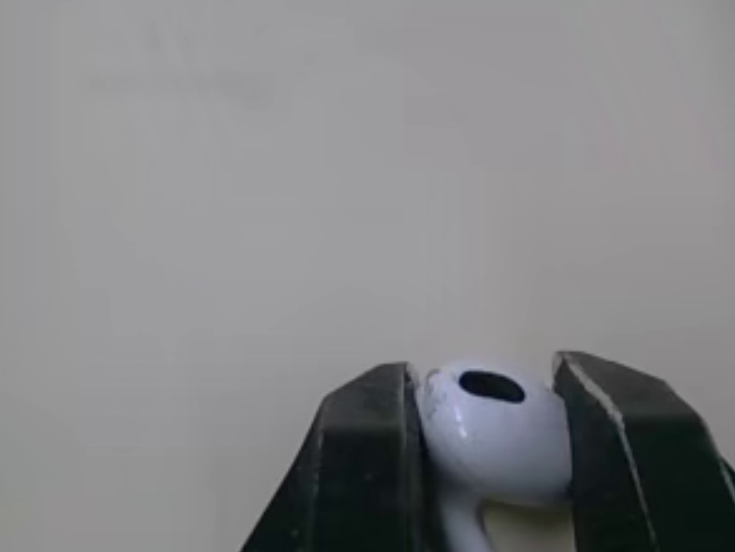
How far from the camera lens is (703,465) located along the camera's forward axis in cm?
7.3

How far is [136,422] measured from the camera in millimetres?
106

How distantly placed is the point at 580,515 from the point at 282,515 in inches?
1.04

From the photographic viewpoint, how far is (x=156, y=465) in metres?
0.104

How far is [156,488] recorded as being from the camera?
0.339ft

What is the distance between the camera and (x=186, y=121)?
0.122 metres

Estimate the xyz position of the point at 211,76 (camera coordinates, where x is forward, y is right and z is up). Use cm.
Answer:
(12.4, -1.9, 2.5)

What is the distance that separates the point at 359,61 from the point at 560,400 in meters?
0.053

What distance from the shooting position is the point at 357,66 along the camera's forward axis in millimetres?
123

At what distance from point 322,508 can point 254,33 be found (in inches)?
2.87

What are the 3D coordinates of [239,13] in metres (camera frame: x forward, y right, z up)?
(0.127, -0.016, 0.034)

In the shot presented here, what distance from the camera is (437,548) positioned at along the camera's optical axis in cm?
9.0

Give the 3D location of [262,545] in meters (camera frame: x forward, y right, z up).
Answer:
(0.072, -0.008, -0.020)

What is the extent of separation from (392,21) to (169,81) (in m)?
0.029

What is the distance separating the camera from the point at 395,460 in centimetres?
7.5

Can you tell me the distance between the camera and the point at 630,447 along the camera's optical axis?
7.5 centimetres
